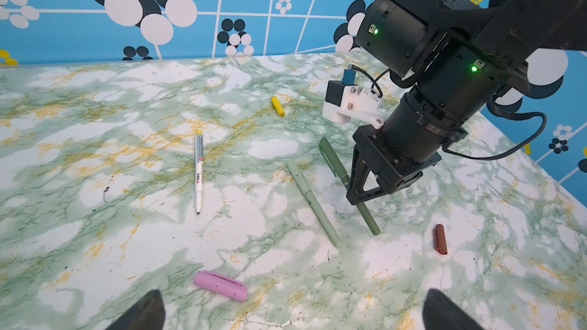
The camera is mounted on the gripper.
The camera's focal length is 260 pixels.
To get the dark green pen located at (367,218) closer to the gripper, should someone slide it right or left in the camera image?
left
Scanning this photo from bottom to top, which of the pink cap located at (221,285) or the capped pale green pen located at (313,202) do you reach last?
the capped pale green pen
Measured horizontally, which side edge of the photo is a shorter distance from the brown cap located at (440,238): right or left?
right
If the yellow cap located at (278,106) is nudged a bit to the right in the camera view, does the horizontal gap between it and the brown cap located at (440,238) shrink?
yes
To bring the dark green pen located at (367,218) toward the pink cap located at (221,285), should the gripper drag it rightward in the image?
no
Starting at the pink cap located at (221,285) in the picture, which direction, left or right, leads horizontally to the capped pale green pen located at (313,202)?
right
